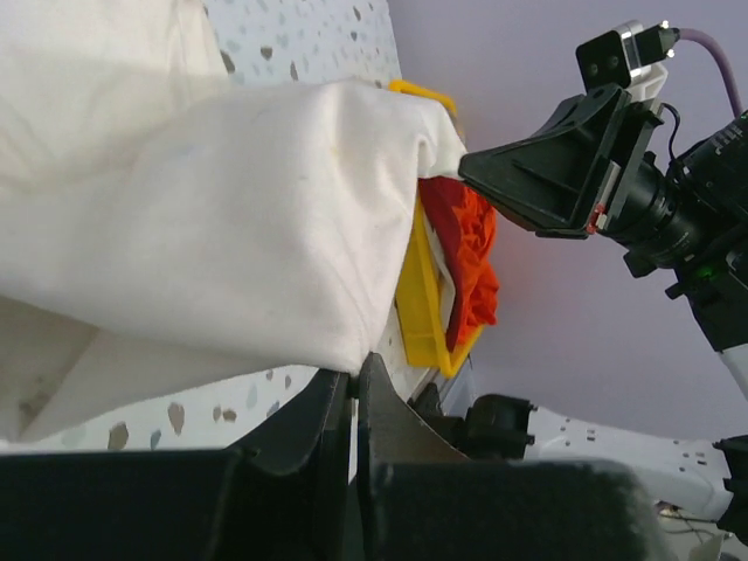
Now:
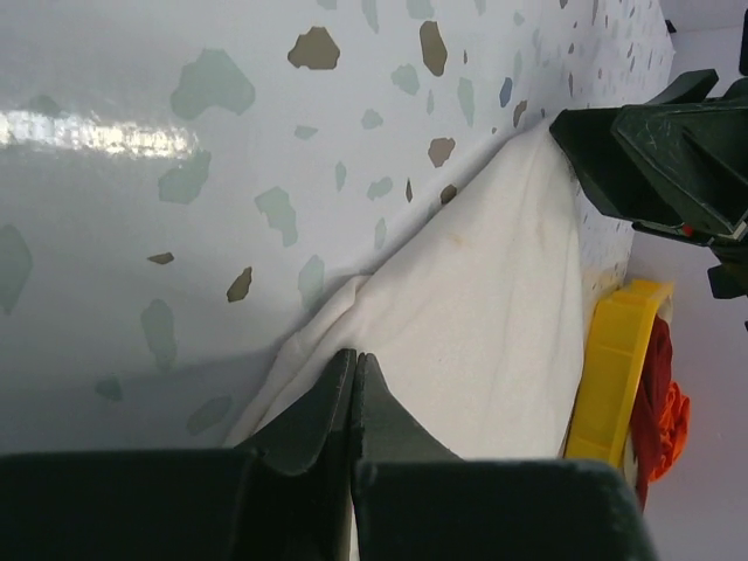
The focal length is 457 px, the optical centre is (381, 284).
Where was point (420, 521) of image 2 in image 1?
on the gripper
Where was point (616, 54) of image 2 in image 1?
out of view
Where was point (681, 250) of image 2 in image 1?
[449, 70]
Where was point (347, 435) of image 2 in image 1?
on the gripper
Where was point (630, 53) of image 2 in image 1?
out of view
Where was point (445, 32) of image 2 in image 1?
out of view
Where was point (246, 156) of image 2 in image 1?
out of view
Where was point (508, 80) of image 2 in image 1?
out of view
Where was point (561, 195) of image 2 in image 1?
out of view
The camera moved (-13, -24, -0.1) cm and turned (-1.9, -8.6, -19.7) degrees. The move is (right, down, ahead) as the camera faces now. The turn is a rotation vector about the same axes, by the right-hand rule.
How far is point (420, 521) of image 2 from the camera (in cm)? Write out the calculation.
In image 1: it moves with the camera, so can't triangulate
Depth by eye ≈ 3.1 cm
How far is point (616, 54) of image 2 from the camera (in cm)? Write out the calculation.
In image 1: out of view, so can't triangulate
Depth by eye ≈ 37.8 cm
